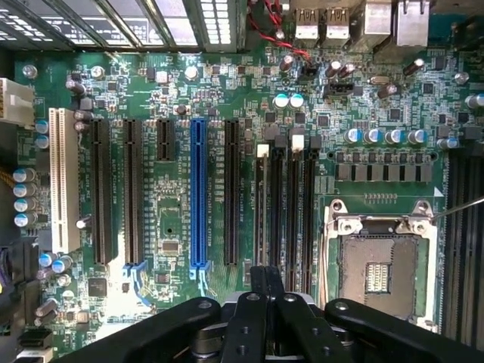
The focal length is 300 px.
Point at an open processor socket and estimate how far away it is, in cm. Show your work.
Location: (376, 266)
Opposite edges: (320, 264), (437, 265)
Apparent span = sqrt((437 - 320)^2 + (265 - 264)^2) = 117 px
Real span ≈ 7.7 cm
Distance from the camera = focal length * real span / apparent span = 300 * 7.7 / 117 = 19.7 cm
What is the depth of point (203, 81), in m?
0.185
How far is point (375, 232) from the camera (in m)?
0.190
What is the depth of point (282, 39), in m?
0.176
